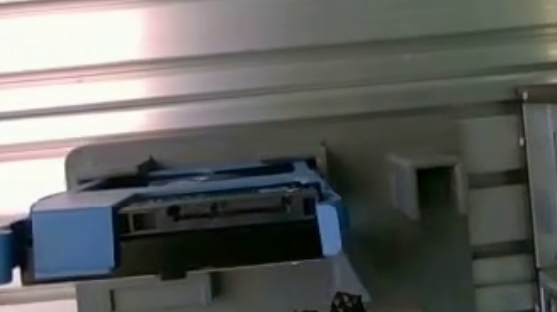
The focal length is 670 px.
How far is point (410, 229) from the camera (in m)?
0.37
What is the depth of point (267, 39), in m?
0.38
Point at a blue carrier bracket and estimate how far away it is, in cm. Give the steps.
Pixel: (170, 222)
Edge pixels: (12, 225), (345, 211)
Size in pixels = sqrt((345 - 12)^2 + (225 - 211)^2) = 333 px
Actual size: about 11.1 cm
Distance = focal length * actual size / size in pixels = 670 * 11.1 / 333 = 22.3 cm
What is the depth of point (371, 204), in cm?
37.0
